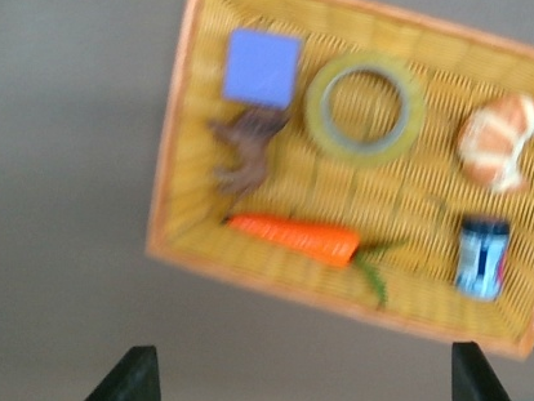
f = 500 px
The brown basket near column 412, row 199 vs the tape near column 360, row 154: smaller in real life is the tape.
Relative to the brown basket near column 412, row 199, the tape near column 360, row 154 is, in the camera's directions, 0.056 meters to the left, 0.047 meters up and 0.023 meters back.
